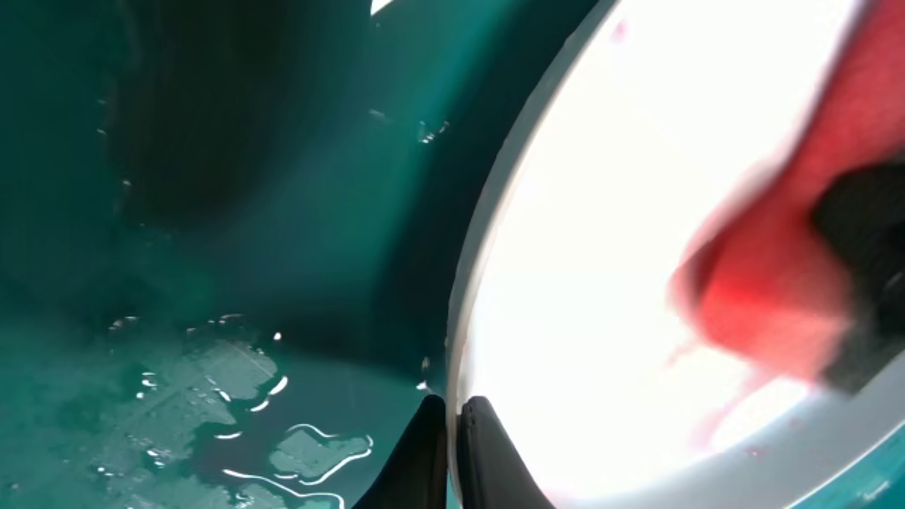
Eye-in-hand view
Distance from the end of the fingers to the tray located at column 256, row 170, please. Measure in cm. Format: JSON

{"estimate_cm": 6.1}

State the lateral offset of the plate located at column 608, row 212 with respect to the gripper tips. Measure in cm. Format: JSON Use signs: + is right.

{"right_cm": 3.2}

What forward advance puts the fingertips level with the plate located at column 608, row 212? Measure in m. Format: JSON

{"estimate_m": 0.017}

